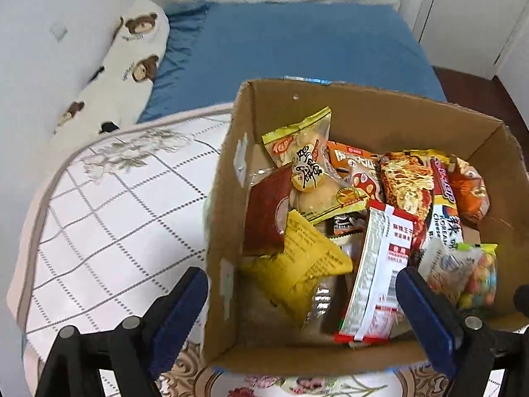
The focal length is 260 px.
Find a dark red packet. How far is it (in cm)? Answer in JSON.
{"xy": [265, 215], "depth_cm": 25.7}
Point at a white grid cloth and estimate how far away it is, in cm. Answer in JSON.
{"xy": [105, 222], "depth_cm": 25.9}
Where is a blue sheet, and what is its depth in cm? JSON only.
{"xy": [298, 46], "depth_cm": 109.3}
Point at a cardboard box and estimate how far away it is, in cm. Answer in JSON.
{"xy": [386, 105], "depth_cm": 26.1}
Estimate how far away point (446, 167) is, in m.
0.305
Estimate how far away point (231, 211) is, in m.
0.227
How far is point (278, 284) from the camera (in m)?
0.233
